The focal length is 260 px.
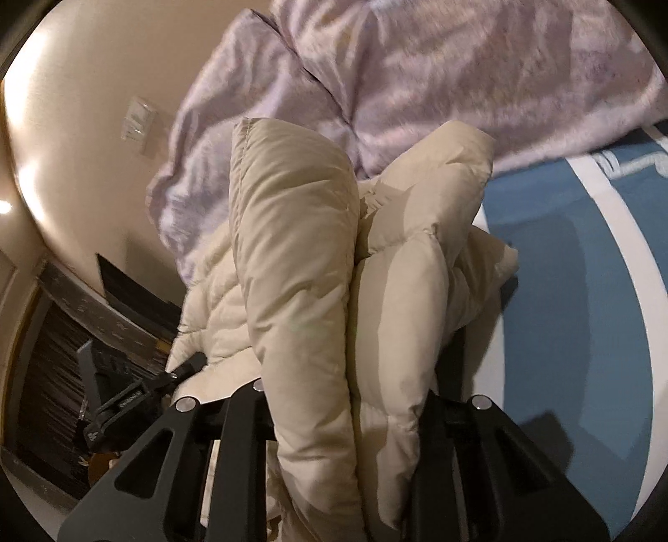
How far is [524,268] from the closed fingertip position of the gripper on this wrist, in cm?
14.1

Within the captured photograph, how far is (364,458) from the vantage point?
68 mm

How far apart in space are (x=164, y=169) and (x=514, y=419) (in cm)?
63.0

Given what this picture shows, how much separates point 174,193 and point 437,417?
0.571 meters

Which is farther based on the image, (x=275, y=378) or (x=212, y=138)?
(x=212, y=138)

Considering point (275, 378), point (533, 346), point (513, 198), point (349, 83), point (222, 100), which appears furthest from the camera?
point (222, 100)

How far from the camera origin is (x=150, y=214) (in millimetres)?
566

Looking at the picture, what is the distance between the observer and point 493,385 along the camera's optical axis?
12.2 cm

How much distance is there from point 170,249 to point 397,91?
645 millimetres

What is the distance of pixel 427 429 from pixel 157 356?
3235 millimetres

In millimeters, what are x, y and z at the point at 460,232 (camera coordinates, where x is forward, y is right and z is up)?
(92, 50, 15)

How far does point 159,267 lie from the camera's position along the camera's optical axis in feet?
3.257

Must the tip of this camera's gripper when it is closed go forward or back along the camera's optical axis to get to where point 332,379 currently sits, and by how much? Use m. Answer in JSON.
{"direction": "back", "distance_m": 0.056}

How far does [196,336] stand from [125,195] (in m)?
0.775

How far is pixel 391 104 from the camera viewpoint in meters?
0.216

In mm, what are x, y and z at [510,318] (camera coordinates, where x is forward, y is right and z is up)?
(138, 116, -32)

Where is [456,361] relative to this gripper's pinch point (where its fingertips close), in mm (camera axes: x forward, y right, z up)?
(21, 81, -24)

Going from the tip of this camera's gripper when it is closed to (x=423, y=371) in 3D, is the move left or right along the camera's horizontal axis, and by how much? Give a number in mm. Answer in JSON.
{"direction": "right", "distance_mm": 25}

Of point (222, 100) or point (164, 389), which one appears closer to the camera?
point (164, 389)

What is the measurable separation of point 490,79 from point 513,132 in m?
0.055

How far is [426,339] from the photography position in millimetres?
71

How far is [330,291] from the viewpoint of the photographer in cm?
8.2

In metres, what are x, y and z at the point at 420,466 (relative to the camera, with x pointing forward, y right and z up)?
(0.049, 0.022, -0.051)

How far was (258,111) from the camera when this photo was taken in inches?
11.34

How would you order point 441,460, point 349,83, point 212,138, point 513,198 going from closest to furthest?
point 441,460, point 513,198, point 349,83, point 212,138

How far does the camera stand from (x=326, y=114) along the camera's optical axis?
0.295 meters

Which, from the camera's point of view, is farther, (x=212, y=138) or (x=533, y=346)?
(x=212, y=138)
